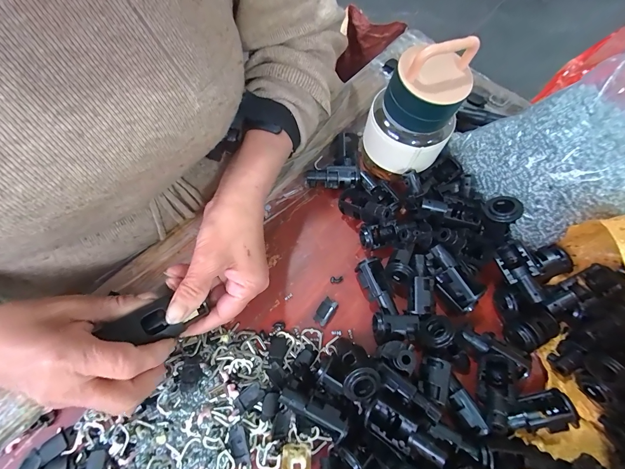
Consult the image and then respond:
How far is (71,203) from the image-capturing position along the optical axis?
170mm

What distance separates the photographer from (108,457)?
22.4cm

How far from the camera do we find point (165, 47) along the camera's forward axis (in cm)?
16.4

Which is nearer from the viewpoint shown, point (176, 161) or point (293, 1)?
point (176, 161)

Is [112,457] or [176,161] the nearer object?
[176,161]

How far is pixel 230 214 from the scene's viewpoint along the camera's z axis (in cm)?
21.9

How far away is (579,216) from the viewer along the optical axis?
23.7cm

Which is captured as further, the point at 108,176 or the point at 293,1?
the point at 293,1

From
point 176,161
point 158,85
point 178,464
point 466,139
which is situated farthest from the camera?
point 466,139

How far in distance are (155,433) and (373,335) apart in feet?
0.614

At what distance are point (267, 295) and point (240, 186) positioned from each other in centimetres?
10.7

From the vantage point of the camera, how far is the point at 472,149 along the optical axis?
28.7cm

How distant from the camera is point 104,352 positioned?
0.182 meters

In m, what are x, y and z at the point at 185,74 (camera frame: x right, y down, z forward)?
(-0.073, -0.091, 0.174)

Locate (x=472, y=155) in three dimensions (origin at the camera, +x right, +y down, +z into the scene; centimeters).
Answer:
(15.0, -7.4, 28.4)

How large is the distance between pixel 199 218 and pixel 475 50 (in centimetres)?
26.5

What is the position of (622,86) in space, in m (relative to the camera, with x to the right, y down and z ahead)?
(0.236, -0.113, 0.230)

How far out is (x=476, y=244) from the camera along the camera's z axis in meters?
0.272

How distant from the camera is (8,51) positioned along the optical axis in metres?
0.131

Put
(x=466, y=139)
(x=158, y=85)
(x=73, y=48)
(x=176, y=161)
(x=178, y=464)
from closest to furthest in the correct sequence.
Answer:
1. (x=73, y=48)
2. (x=158, y=85)
3. (x=176, y=161)
4. (x=178, y=464)
5. (x=466, y=139)

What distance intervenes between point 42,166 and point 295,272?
19.5 cm

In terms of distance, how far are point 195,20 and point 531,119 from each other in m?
0.260

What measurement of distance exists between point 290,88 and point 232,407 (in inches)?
10.39
